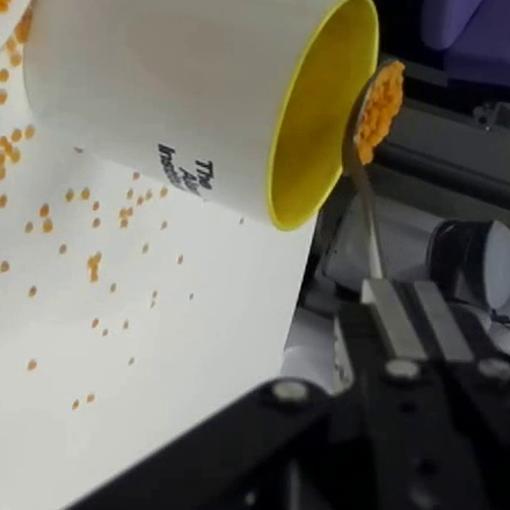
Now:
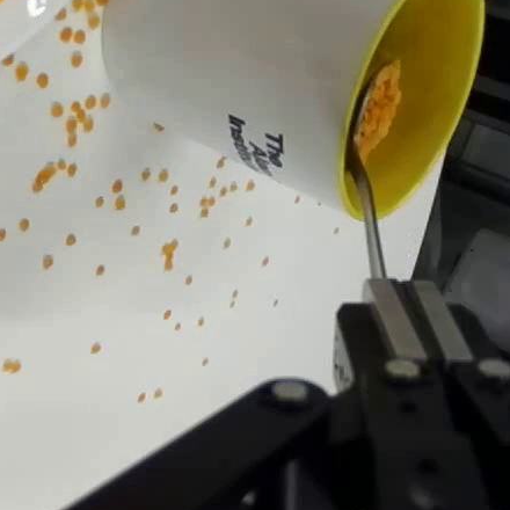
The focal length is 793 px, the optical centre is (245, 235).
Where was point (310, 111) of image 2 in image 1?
[238, 142]
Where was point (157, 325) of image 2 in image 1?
[86, 334]
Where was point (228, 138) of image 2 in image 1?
[158, 164]
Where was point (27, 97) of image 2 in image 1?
out of view
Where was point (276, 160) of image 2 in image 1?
[206, 183]
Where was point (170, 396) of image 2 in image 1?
[102, 400]
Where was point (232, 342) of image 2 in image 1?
[154, 339]
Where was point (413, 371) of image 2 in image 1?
on the gripper
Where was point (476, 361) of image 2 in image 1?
on the gripper
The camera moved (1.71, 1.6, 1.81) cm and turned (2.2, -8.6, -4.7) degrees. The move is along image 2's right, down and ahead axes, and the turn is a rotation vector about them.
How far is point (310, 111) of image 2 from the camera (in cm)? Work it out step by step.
Match in image 1: (238, 142)
Lens distortion: small
Without the rotation = (238, 142) rotated by (-2.2, 8.6, 4.7) degrees = (364, 177)
Shift in y = 177 − 111 = 66 px
Pixels from centre = 177 − 235 = -58 px
Depth = (focal length × move down − pixels from centre × move ahead) / shift = (793 × 1.6 − (-58) × 1.81) / 66 = (1268.8 − (-104.98)) / 66 = 1373.78 / 66 = 20.8 cm
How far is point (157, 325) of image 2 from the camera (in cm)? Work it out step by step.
Match in image 1: (86, 334)
Lens distortion: small
Without the rotation = (86, 334) rotated by (-2.2, 8.6, 4.7) degrees = (198, 355)
Shift in x = 198 − 157 = 41 px
Pixels from centre = 198 − 245 = -47 px
Depth = (focal length × move right − pixels from centre × move ahead) / shift = (793 × 1.71 − (-47) × 1.81) / 41 = (1356.03 − (-85.07)) / 41 = 1441.1 / 41 = 35.1 cm
